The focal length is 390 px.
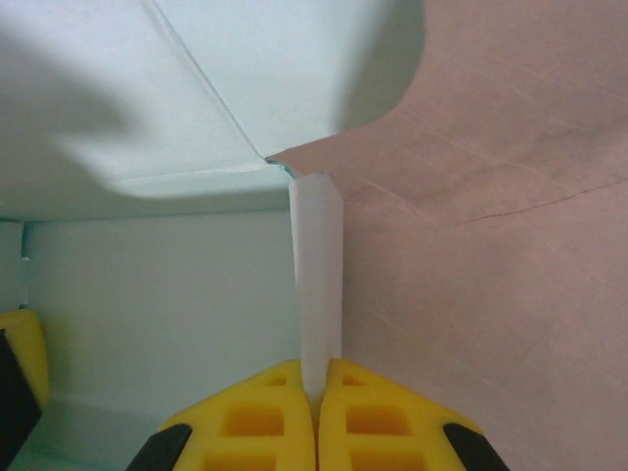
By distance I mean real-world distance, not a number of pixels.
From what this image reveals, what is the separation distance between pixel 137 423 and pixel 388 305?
0.103 m

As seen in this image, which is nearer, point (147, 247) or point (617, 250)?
point (617, 250)

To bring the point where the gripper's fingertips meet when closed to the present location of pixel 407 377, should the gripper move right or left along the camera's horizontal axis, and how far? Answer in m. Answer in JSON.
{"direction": "right", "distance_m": 0.029}

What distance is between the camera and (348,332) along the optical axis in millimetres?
126

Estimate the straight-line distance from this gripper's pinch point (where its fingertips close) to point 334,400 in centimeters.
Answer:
2.3

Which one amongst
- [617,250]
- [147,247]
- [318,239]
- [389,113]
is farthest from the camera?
[147,247]

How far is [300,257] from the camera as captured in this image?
7.6 centimetres

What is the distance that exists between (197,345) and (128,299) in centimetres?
3.7

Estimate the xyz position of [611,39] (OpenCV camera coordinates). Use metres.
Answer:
(0.081, -0.053, 0.103)

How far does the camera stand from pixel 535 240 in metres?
0.107

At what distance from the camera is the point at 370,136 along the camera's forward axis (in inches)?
4.91

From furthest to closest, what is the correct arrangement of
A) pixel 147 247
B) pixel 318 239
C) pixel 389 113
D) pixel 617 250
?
pixel 147 247
pixel 389 113
pixel 617 250
pixel 318 239

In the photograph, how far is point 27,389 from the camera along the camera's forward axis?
139 millimetres

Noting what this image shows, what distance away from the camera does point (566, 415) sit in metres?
0.104

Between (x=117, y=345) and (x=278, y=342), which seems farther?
(x=117, y=345)

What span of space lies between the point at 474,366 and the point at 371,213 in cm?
5.5

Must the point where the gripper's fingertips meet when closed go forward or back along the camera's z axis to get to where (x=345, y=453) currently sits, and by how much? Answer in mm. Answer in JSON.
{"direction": "back", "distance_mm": 37}

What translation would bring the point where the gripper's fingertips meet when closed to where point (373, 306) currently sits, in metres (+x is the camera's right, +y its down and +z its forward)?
(0.019, -0.013, 0.030)

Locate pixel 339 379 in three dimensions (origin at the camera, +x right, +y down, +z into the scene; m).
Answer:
(0.006, 0.030, 0.080)

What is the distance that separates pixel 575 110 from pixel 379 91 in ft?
0.181

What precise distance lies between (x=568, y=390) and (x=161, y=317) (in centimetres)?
13.2

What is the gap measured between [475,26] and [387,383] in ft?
0.345

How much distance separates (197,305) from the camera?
13.8cm

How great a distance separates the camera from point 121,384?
146 millimetres

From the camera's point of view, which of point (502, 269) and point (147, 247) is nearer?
point (502, 269)

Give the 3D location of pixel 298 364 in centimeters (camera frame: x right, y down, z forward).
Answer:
(-0.2, 2.9, 8.7)

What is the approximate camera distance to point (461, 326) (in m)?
0.114
